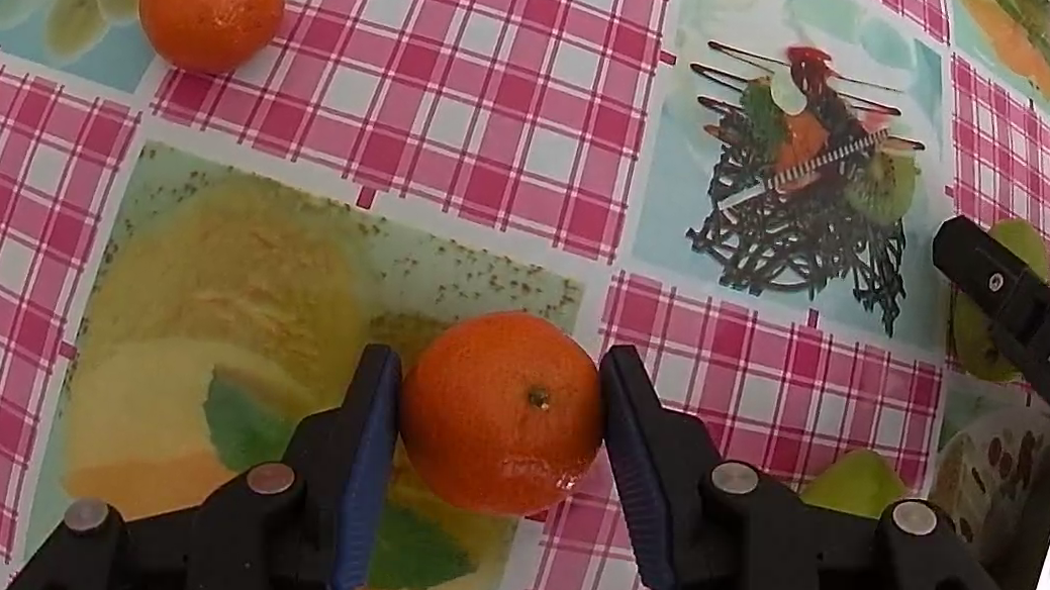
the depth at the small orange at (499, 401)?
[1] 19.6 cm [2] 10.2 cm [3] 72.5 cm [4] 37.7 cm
2
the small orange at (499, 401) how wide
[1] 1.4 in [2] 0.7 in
1
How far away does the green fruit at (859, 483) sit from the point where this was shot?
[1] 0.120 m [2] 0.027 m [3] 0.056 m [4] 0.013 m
1
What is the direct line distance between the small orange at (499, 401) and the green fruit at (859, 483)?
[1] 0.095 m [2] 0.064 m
1
